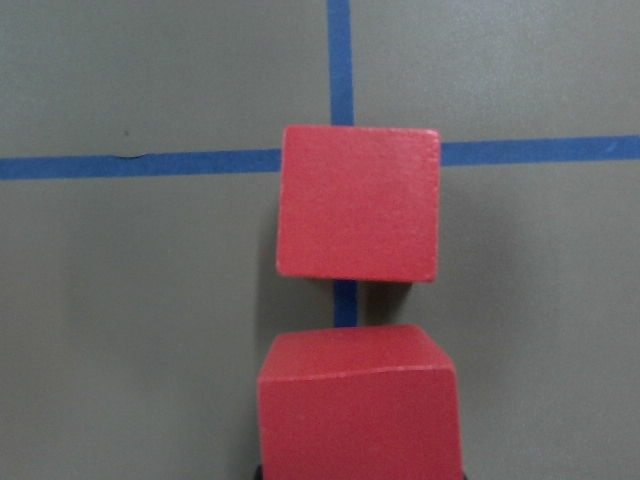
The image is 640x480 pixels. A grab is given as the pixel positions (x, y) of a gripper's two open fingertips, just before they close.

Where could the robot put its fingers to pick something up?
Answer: [[265, 212], [455, 217]]

